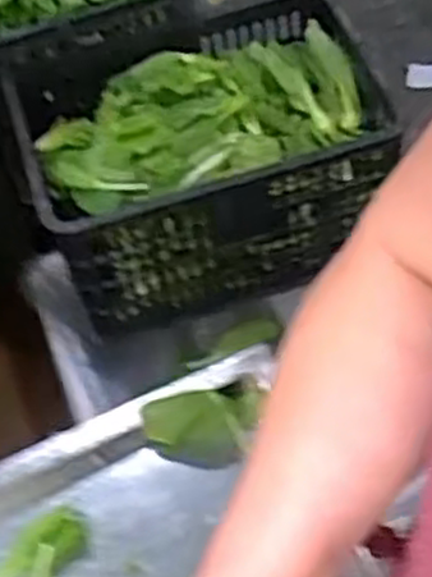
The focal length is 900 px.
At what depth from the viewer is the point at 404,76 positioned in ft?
6.370

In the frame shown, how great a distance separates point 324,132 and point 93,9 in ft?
1.158

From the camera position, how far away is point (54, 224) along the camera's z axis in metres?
1.139

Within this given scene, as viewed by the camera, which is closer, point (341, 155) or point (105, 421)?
point (105, 421)

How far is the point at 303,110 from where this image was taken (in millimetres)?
1285

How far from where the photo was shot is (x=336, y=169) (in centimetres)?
119.5

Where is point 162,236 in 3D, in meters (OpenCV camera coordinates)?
(-0.069, -0.067, 1.201)

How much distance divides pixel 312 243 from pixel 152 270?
0.230 m

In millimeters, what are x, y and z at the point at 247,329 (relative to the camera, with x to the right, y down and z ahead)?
(53, 69, 1516)

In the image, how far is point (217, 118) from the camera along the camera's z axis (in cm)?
122.4

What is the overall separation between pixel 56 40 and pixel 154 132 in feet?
0.693

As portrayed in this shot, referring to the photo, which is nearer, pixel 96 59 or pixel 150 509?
pixel 150 509

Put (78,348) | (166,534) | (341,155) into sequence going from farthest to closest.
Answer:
(78,348) → (341,155) → (166,534)

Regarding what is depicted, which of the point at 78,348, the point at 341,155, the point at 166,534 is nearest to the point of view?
the point at 166,534

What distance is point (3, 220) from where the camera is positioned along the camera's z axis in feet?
4.994

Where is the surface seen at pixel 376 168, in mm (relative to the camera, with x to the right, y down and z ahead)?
(214, -159, 1215)

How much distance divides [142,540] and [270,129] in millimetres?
758

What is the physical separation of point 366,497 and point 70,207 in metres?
0.875

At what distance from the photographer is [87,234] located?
1.166m

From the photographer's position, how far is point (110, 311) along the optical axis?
1263 millimetres

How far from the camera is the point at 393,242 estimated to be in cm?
42.5

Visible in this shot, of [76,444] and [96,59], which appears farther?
[96,59]

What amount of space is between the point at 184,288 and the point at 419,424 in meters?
0.882
